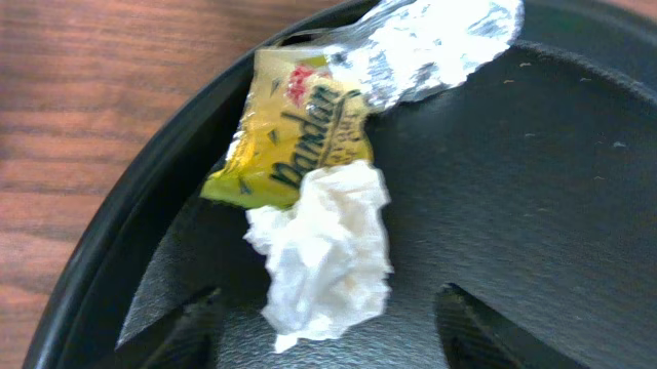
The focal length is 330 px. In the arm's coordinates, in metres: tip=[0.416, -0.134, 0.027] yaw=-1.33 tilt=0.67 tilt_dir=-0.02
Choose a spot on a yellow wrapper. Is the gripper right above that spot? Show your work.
Yellow wrapper: at (300, 134)
Going straight down, the gripper lands at: (310, 289)
Error right in the picture ≈ -0.009 m
Error up in the picture ≈ 0.053 m
Picture right, in the arm's axes = (cos(yaw), sin(yaw)) = (cos(-1.33), sin(-1.33)) = (0.238, -0.971)
Picture up, in the arm's axes = (-sin(yaw), cos(yaw)) = (0.971, 0.238)
Move = error right × picture right + error up × picture up = -0.009 × (0.238, -0.971) + 0.053 × (0.971, 0.238) = (0.049, 0.021) m
New position = tip + move = (0.416, -0.134) + (0.049, 0.021) = (0.465, -0.113) m
Distance to move = √(0.049² + 0.021²) = 0.053 m
Lined up (within 0.02 m)? 0.053 ≥ 0.02, so no
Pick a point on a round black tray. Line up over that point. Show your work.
Round black tray: at (516, 159)
Going straight down, the gripper lands at: (310, 289)
Error right in the picture ≈ 0.094 m
Error up in the picture ≈ 0.056 m
Picture right, in the arm's axes = (cos(yaw), sin(yaw)) = (cos(-1.33), sin(-1.33)) = (0.238, -0.971)
Picture up, in the arm's axes = (-sin(yaw), cos(yaw)) = (0.971, 0.238)
Move = error right × picture right + error up × picture up = 0.094 × (0.238, -0.971) + 0.056 × (0.971, 0.238) = (0.077, -0.078) m
New position = tip + move = (0.416, -0.134) + (0.077, -0.078) = (0.493, -0.212) m
Distance to move = √(0.077² + (-0.078)²) = 0.110 m
Lined up to begin with (within 0.02 m)? 0.110 ≥ 0.02, so no
